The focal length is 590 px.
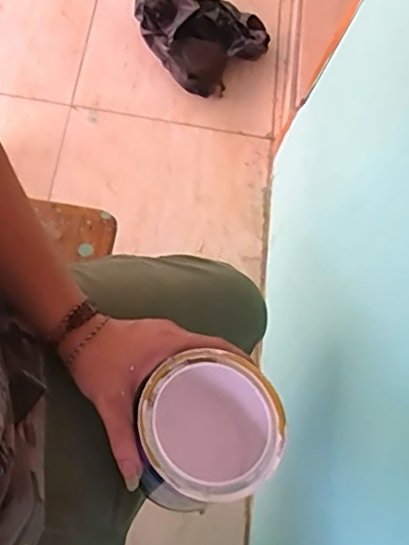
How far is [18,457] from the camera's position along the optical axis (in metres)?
0.392

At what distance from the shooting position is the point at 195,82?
113.4cm

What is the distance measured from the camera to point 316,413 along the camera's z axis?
849 mm

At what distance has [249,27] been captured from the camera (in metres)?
1.215

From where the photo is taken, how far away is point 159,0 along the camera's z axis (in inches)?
44.50

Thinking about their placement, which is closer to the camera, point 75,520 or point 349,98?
point 75,520

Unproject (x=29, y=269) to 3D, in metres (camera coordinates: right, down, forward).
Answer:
(-0.132, -0.002, 0.425)

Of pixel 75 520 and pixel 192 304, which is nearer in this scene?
pixel 75 520

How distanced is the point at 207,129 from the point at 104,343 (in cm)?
78.0

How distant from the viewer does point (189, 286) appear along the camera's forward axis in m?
0.580

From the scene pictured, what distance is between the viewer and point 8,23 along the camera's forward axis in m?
1.199

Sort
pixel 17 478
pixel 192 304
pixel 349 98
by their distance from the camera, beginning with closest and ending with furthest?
1. pixel 17 478
2. pixel 192 304
3. pixel 349 98

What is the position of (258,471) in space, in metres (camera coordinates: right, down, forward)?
(0.033, 0.131, 0.399)

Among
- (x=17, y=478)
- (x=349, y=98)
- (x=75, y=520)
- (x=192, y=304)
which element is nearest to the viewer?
(x=17, y=478)

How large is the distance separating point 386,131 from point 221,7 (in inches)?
24.42

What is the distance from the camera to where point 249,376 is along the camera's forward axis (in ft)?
1.375

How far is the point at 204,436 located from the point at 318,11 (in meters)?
1.040

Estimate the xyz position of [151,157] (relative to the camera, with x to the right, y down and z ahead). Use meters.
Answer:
(-0.103, -0.215, 1.086)

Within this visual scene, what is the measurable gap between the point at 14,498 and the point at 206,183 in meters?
0.772

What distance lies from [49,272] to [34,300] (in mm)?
25

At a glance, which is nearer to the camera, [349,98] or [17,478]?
[17,478]

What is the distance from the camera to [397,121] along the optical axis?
740mm

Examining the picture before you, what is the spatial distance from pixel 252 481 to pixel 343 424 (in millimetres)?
451
